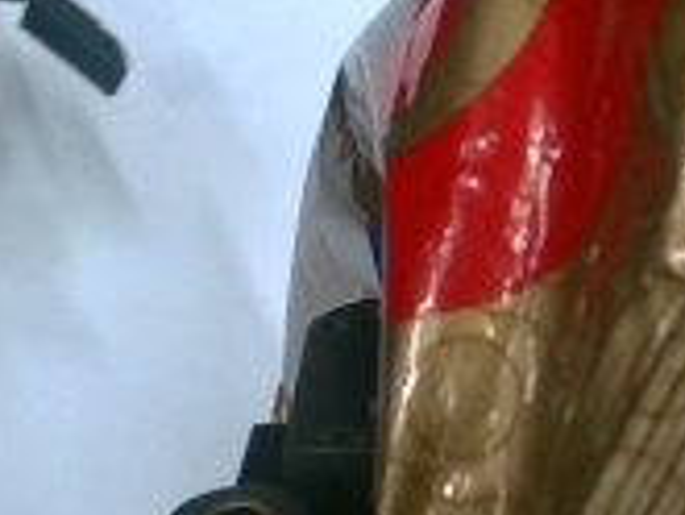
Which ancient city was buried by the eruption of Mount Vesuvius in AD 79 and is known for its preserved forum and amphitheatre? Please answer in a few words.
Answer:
Pompeii
Tell which is farther away: the point at (x=193, y=155) or the packet @ (x=641, y=301). Answer in a sentence.
Answer:
Of the point at (x=193, y=155) and the packet @ (x=641, y=301), the one with the larger depth is the point at (x=193, y=155).
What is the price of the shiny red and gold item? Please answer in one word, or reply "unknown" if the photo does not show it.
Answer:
Unknown
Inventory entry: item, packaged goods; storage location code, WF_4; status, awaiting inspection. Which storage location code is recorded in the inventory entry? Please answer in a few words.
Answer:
WF_4
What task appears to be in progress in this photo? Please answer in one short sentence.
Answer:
A gripper appears to be handling glossy packaged items.
What is the depth value of the point at (x=525, y=147)? Answer in a sentence.
Answer:
The distance between the lens and the point at (x=525, y=147) is 67 mm.
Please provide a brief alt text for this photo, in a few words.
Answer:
Close-up of a glossy red and gold packet
